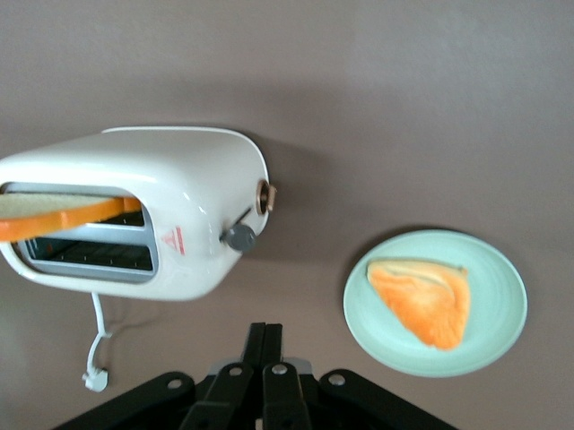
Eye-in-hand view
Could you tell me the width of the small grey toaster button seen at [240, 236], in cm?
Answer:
2.3cm
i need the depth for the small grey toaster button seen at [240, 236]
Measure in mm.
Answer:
272mm
